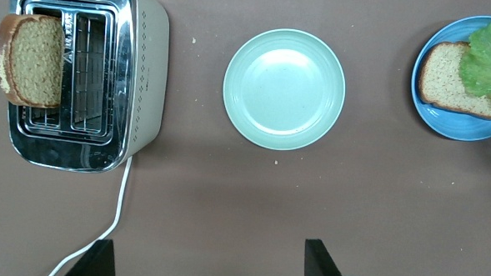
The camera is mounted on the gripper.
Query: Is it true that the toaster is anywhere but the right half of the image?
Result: Yes
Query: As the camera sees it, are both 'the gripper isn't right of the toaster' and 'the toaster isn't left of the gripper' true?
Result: No
